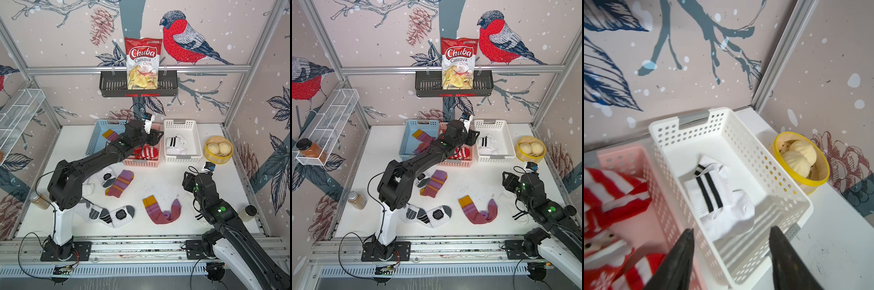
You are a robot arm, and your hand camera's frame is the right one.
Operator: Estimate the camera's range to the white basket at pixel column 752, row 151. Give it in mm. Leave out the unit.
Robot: 399
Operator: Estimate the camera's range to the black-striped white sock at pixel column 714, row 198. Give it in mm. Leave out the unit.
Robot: 301
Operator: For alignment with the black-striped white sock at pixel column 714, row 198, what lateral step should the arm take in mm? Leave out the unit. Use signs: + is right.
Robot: -28
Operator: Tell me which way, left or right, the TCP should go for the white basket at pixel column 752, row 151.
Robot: right
